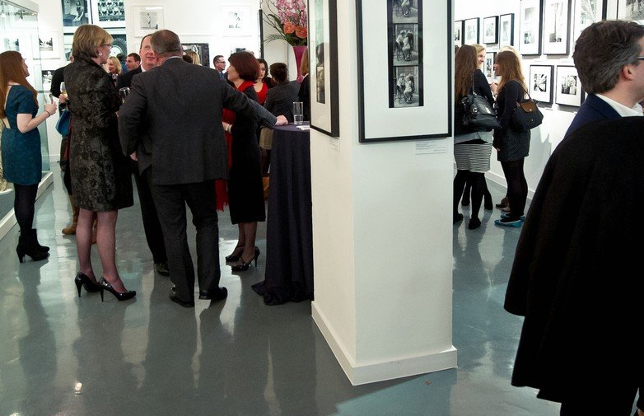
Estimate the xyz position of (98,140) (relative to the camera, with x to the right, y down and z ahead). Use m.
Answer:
(-1.46, -0.45, 3.99)

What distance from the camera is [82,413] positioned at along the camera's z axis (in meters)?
2.86

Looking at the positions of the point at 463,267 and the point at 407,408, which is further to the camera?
the point at 463,267

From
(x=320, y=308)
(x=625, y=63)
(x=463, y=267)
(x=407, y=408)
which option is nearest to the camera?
(x=625, y=63)

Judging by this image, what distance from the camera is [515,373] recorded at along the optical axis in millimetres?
2144

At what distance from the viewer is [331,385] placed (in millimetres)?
3026

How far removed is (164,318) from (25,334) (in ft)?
2.62

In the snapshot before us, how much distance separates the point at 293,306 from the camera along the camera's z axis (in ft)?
13.2

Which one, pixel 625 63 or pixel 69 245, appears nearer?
pixel 625 63

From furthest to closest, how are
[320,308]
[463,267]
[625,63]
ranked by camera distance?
[463,267] > [320,308] > [625,63]

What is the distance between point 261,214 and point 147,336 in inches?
54.3

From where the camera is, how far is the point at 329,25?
2840 mm

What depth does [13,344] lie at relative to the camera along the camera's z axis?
141 inches

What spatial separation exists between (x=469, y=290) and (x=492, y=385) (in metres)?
1.27

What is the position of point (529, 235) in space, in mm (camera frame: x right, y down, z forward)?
(698, 89, 2056)

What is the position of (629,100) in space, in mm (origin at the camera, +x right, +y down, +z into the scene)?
(1033, -361, 2024)

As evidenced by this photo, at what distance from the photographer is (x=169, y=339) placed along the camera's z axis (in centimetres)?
357

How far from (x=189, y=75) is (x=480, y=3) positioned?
5473mm

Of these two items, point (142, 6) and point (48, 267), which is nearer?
point (48, 267)

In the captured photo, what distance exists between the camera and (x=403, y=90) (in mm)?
2779

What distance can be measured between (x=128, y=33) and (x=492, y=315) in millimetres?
8929

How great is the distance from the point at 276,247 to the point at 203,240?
0.48 meters

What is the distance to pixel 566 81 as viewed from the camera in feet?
19.6
